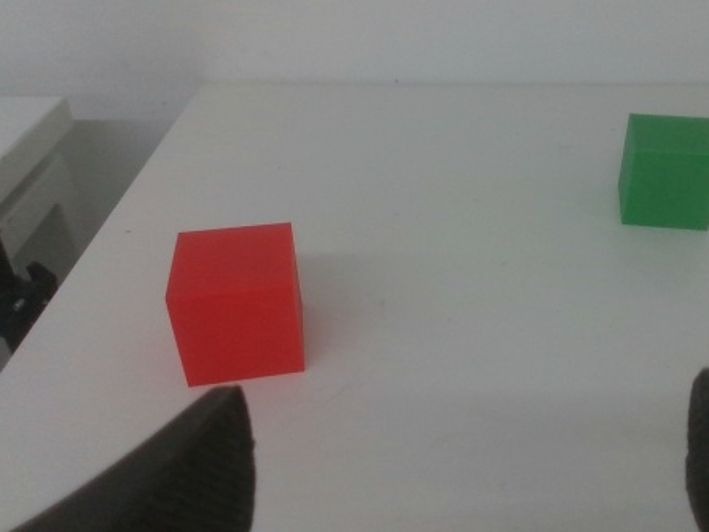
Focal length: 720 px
<question>Looking from the camera, should the label 'the red cube at (233,284) is on the left of the green cube at (671,166)' be rejected?</question>
<answer>no</answer>
<question>If I slice the image with a vertical cut through the gripper, which piece, right or left, would contain the green cube at (671,166)?</question>
<answer>right</answer>
<question>Suppose the red cube at (233,284) is slid to the right in the camera's view while the gripper stays still. Relative to the gripper, is the red cube at (233,284) moving toward it or away from it?</question>
<answer>toward it</answer>
<question>Which has less clearance from the photo's top edge, the red cube at (233,284) or the green cube at (671,166)?</question>
<answer>the green cube</answer>
<question>If you crop this photo a little at a time from the top edge, which of the red cube at (233,284) or the green cube at (671,166) gets cut off first?</question>
<answer>the green cube</answer>
